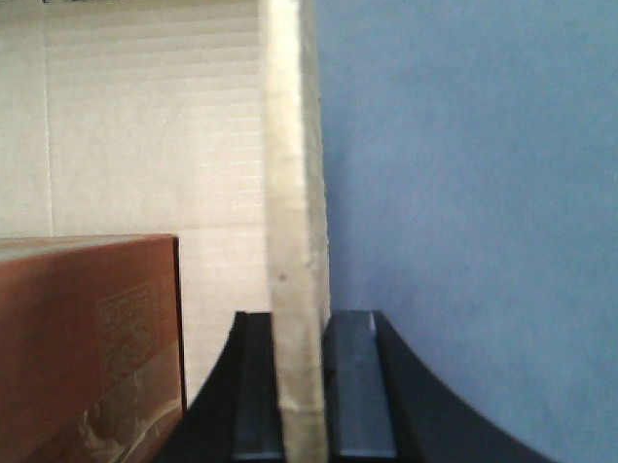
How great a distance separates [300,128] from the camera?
0.256 feet

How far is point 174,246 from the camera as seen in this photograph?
26.8cm

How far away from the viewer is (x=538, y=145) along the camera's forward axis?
0.51 meters

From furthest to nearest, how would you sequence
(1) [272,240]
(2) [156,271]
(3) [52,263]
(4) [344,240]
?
1. (4) [344,240]
2. (2) [156,271]
3. (3) [52,263]
4. (1) [272,240]

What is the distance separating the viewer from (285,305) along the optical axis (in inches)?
3.17

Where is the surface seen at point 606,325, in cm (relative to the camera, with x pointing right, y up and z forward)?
(26.3, -8.3, 43.3)

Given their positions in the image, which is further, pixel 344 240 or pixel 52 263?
pixel 344 240

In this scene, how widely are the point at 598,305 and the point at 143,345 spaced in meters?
0.40

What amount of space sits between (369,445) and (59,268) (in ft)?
0.49

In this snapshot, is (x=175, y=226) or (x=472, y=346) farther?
(x=472, y=346)

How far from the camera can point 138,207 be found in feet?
0.90

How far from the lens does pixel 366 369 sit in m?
0.09

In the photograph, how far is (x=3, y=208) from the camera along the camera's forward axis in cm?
27.7

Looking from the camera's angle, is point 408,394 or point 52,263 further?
point 52,263

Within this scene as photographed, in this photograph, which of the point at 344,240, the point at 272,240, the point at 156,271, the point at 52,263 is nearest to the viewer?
the point at 272,240

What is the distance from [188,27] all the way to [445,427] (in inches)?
10.09

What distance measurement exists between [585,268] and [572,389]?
0.364 feet

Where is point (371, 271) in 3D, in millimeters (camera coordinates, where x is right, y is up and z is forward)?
(59, -38, 459)

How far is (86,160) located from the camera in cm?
27.6

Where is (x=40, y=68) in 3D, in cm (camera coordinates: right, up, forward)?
(-15.5, 9.4, 27.7)

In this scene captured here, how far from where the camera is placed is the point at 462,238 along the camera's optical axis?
0.48 m

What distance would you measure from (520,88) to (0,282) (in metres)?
0.54

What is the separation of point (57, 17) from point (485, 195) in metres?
0.40
